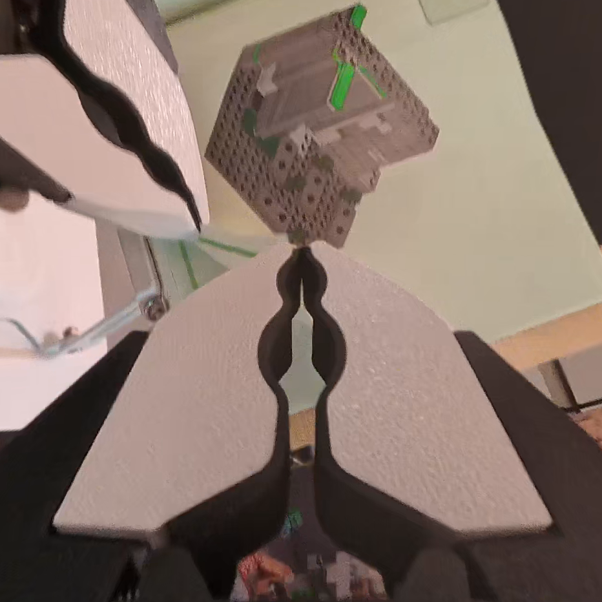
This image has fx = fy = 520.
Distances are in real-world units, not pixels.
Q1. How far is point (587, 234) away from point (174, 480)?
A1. 8.1 inches

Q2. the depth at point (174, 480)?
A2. 2.8 inches

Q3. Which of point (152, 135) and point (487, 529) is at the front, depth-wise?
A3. Point (487, 529)

